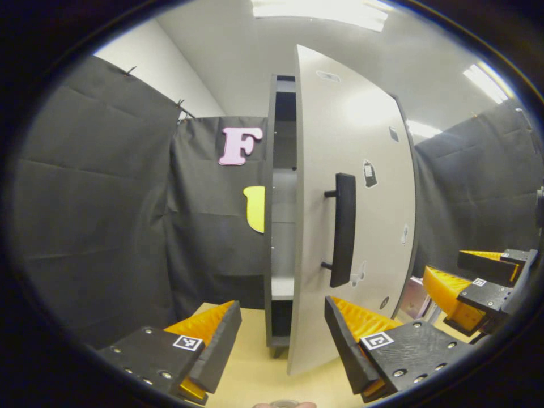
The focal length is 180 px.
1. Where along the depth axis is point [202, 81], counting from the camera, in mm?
Close to 2116 mm.
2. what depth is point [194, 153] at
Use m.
Estimated at 1.137 m.
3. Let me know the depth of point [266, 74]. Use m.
About 1.982 m from the camera.
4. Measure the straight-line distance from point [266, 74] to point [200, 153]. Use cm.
Straight line: 195.8 cm.
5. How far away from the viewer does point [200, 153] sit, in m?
The depth is 1.141 m.
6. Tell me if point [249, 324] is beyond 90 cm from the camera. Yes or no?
No.
